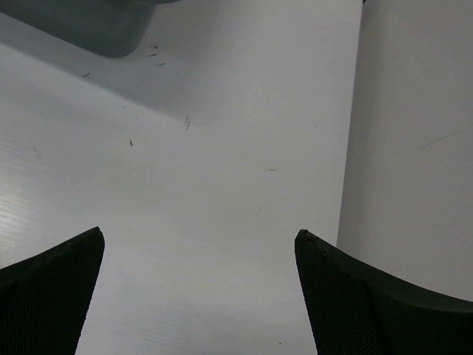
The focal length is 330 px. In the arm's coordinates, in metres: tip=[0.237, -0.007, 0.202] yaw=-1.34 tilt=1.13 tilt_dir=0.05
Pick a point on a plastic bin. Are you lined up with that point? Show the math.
Plastic bin: at (105, 23)
Spot straight below the gripper: (135, 254)
Gap right in the image ≈ -0.048 m
Gap up in the image ≈ 0.201 m
Image right, in the arm's axes = (cos(yaw), sin(yaw)) = (cos(-1.34), sin(-1.34)) = (0.229, -0.973)
Image up, in the arm's axes = (-sin(yaw), cos(yaw)) = (0.973, 0.229)
Move = gap right × image right + gap up × image up = -0.048 × (0.229, -0.973) + 0.201 × (0.973, 0.229) = (0.185, 0.093) m
Target = tip + move = (0.237, -0.007) + (0.185, 0.093) = (0.422, 0.086) m
Length of the move = √(0.185² + 0.093²) = 0.207 m
Lined up (within 0.02 m)? 0.207 ≥ 0.02, so no
